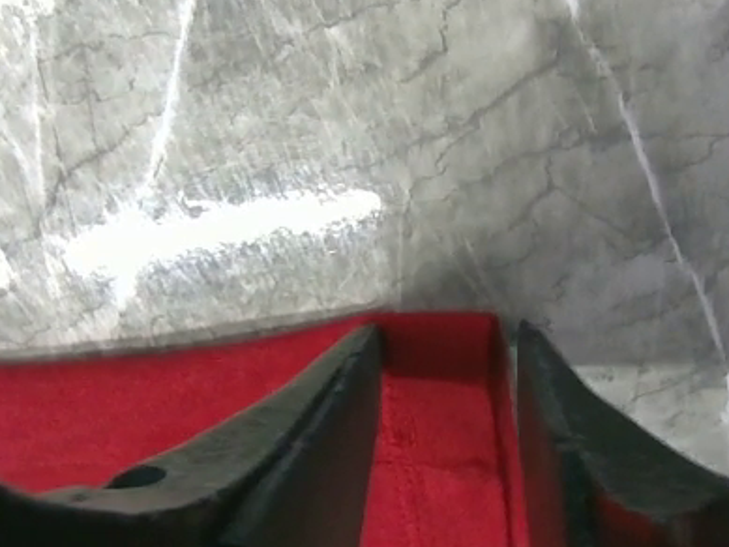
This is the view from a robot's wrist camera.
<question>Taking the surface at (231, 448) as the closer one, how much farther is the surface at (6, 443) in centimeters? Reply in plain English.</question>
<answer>10.2 centimetres, approximately.</answer>
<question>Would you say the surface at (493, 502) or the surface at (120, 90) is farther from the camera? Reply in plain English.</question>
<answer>It would be the surface at (493, 502).</answer>
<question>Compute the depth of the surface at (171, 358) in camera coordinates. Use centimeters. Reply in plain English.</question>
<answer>Its depth is about 16.9 centimetres.</answer>
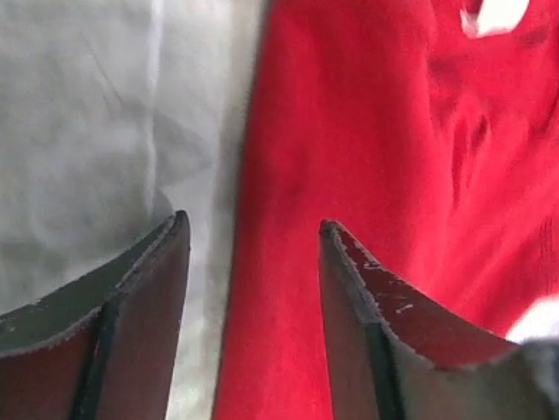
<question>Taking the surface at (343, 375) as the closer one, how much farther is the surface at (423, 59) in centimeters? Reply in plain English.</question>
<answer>4.4 centimetres, approximately.</answer>
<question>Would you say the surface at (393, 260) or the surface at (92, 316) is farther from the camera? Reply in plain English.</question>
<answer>It would be the surface at (393, 260).</answer>
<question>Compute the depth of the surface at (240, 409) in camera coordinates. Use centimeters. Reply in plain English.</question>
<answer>Its depth is about 19.2 centimetres.</answer>
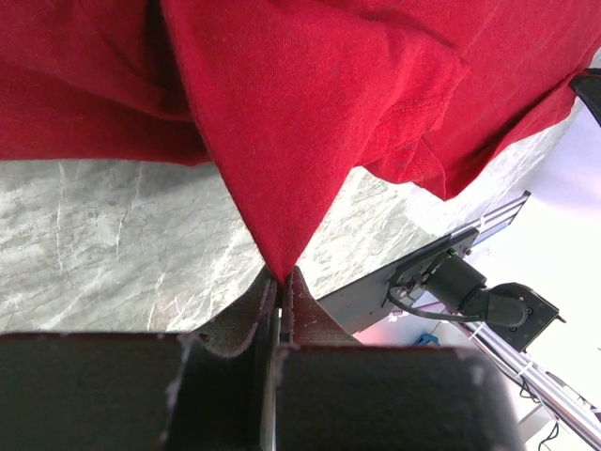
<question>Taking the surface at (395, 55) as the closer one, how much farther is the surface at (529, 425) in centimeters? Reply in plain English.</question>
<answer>55.3 centimetres, approximately.</answer>
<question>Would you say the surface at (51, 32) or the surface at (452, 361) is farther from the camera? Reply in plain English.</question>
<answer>It would be the surface at (51, 32).</answer>
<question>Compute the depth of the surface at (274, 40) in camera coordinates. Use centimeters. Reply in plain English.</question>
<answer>Its depth is about 13.4 centimetres.</answer>
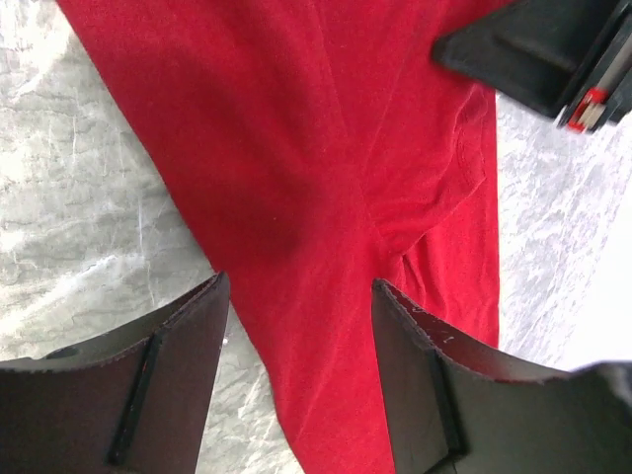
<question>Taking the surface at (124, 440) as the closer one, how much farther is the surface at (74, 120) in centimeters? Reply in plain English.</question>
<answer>7.2 centimetres, approximately.</answer>
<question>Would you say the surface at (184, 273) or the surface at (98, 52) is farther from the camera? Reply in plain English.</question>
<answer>It would be the surface at (184, 273).</answer>
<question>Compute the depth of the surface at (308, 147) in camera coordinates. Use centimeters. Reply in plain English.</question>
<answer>Its depth is about 19.0 centimetres.</answer>
